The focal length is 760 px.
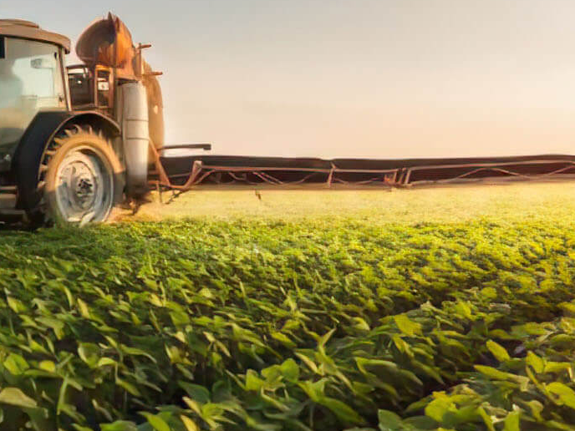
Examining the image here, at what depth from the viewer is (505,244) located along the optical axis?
9457mm

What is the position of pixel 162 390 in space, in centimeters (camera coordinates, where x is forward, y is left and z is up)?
(380, 64, -88)

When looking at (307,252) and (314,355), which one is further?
(307,252)

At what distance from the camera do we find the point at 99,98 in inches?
408

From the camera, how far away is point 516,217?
15347mm

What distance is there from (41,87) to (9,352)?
21.4 ft

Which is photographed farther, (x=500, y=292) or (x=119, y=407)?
(x=500, y=292)

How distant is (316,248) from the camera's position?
7.95 metres

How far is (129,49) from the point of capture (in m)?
10.8

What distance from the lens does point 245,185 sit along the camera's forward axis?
1293cm

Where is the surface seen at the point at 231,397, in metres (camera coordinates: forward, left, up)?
(2.96, 0.23, -0.70)

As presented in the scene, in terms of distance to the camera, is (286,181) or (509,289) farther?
(286,181)

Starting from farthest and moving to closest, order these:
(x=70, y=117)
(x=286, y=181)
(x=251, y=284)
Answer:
1. (x=286, y=181)
2. (x=70, y=117)
3. (x=251, y=284)

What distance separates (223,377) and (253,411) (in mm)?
735

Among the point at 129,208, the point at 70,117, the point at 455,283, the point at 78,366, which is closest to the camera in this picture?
the point at 78,366

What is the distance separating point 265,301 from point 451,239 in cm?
515

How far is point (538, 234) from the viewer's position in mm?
11360

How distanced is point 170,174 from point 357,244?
4.54 metres

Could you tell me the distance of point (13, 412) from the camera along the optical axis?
2931 mm

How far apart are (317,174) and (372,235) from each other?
4.40 metres

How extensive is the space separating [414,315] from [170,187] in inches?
288

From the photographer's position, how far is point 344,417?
2.93 meters

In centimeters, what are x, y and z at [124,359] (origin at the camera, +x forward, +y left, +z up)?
(376, 83, -72)
